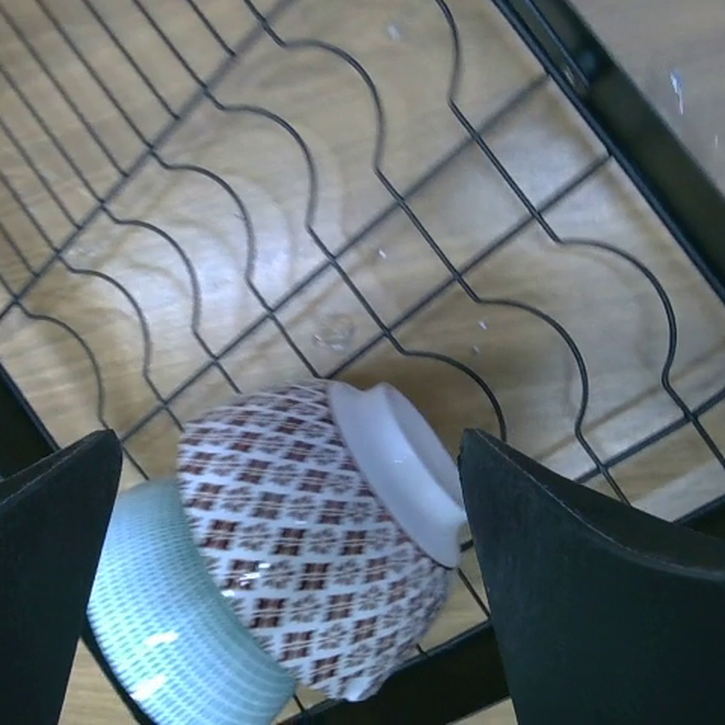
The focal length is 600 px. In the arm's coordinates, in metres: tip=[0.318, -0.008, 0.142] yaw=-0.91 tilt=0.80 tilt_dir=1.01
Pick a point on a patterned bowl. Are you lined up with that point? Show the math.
Patterned bowl: at (322, 497)
Where the gripper would land, going straight down: (334, 411)
Gap right in the picture ≈ 0.003 m
Gap up in the picture ≈ -0.020 m
Picture right, in the arm's axes = (cos(yaw), sin(yaw)) = (cos(-0.91), sin(-0.91)) = (0.614, -0.790)
Picture up, in the arm's axes = (-sin(yaw), cos(yaw)) = (0.790, 0.614)
Move = gap right × picture right + gap up × picture up = 0.003 × (0.614, -0.790) + (-0.020) × (0.790, 0.614) = (-0.014, -0.015) m
Goal = tip + move = (0.318, -0.008) + (-0.014, -0.015) = (0.304, -0.023) m
Length of the move = √((-0.014)² + (-0.015)²) = 0.021 m
Lined up (within 0.02 m)? 0.021 ≥ 0.02, so no
